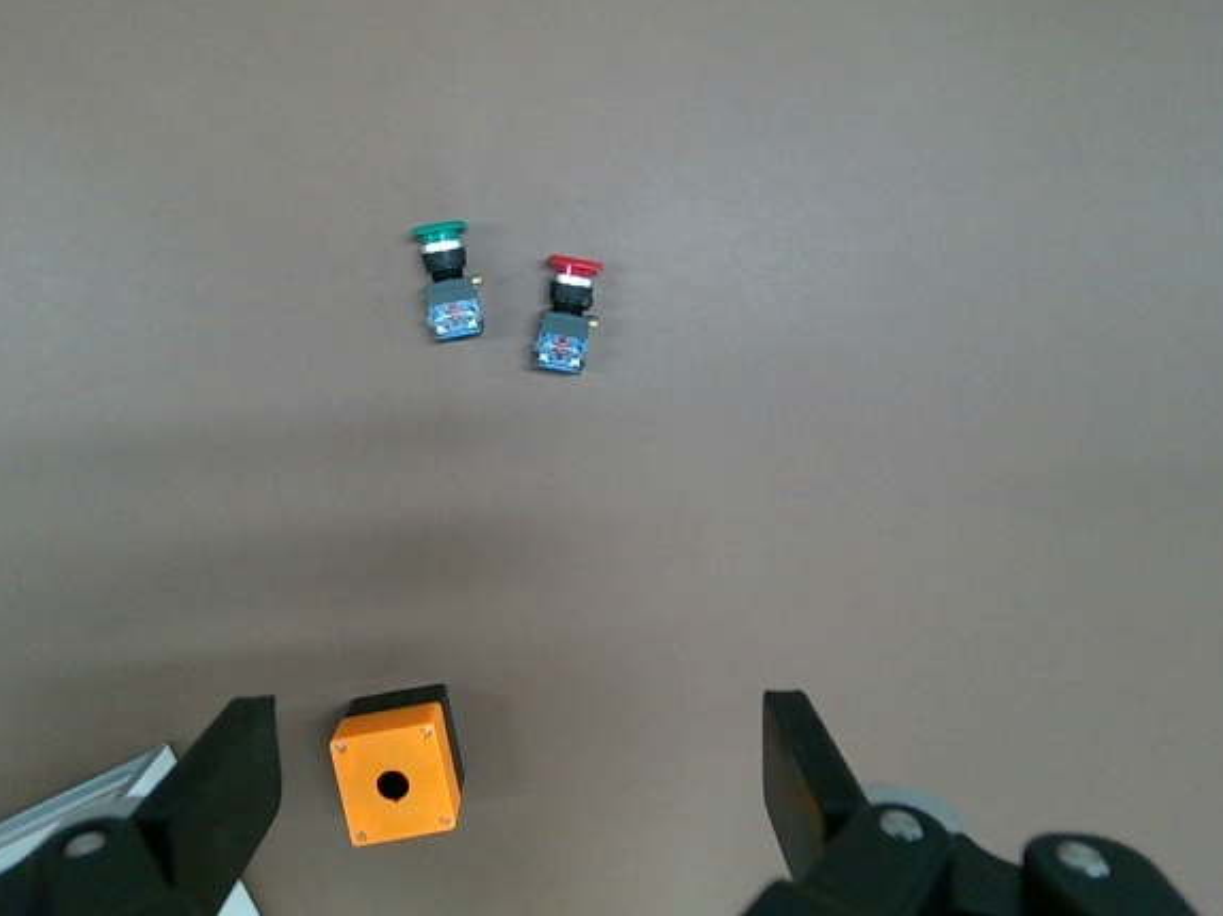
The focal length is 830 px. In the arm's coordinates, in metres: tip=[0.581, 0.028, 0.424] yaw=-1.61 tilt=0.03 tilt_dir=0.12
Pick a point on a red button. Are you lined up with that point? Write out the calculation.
Red button: at (567, 309)
Spot straight below the gripper: (558, 438)
Offset right in the picture ≈ 0.008 m
Offset up in the picture ≈ 0.090 m
Picture right, in the arm's axes = (cos(yaw), sin(yaw)) = (cos(-1.61), sin(-1.61)) = (-0.039, -0.999)
Picture up, in the arm's axes = (-sin(yaw), cos(yaw)) = (0.999, -0.039)
Move = offset right × picture right + offset up × picture up = 0.008 × (-0.039, -0.999) + 0.090 × (0.999, -0.039) = (0.090, -0.012) m
New position = tip + move = (0.581, 0.028) + (0.090, -0.012) = (0.671, 0.016) m
Length of the move = √(0.090² + (-0.012)²) = 0.091 m
Lined up (within 0.02 m)? 0.091 ≥ 0.02, so no
